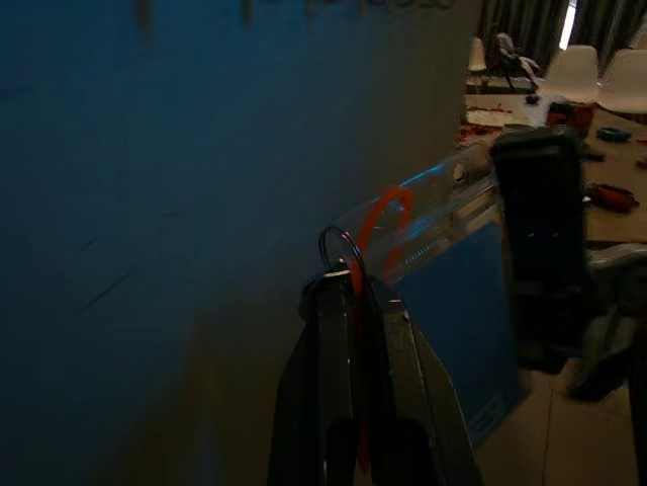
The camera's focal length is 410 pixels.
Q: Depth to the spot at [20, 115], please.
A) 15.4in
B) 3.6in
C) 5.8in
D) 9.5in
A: B)
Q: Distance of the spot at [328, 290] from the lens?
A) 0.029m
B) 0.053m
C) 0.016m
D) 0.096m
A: D)
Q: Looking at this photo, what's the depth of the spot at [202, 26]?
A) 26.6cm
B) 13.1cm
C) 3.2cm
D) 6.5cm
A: B)
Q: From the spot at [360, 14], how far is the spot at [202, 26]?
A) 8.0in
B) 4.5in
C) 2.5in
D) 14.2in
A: B)
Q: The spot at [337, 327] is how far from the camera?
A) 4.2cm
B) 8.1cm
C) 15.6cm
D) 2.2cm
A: B)
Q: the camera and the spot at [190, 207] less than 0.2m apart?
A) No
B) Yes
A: B)
